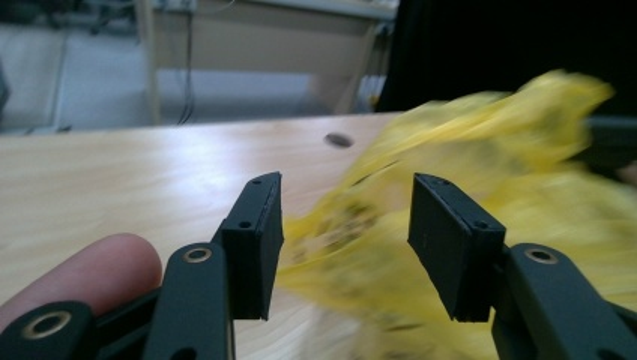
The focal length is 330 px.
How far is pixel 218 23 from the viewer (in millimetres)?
1433

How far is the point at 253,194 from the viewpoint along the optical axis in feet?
0.296

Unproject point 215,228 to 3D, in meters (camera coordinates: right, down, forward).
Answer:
(-0.108, 0.051, 0.342)

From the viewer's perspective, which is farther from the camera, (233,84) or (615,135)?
(233,84)

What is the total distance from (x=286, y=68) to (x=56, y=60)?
1493 millimetres

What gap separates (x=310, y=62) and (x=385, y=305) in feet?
5.776

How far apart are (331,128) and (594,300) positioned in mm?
553

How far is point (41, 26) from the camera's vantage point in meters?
2.409

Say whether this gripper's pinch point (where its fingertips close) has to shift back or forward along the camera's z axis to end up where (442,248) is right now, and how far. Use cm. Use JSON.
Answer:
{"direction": "back", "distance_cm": 2.8}

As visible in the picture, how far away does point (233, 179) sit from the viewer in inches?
16.33

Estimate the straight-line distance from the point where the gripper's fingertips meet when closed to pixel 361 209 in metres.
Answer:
0.066

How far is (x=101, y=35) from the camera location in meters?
2.542

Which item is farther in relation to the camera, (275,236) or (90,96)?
(90,96)

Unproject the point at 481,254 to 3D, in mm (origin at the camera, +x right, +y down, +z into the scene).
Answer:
(37, 17, 74)

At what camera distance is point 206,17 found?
1.397 meters

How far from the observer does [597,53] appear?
983 millimetres

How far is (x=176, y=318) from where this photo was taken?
2.04 inches

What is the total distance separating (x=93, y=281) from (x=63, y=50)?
2829mm

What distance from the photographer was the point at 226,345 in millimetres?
48

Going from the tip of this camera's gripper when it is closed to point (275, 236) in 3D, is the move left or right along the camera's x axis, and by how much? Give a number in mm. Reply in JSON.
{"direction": "left", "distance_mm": 22}

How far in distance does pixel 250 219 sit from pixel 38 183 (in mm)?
384

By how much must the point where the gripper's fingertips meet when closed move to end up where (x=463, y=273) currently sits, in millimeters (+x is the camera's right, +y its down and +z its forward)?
(24, 14, -38)

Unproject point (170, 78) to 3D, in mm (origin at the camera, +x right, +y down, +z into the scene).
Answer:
(-740, -509, 1624)

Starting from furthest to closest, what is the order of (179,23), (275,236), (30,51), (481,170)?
(30,51) > (179,23) > (481,170) > (275,236)

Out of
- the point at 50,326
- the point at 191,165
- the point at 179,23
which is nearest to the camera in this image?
the point at 50,326

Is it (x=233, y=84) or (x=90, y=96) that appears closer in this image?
(x=90, y=96)

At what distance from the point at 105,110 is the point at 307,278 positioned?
1.899 meters
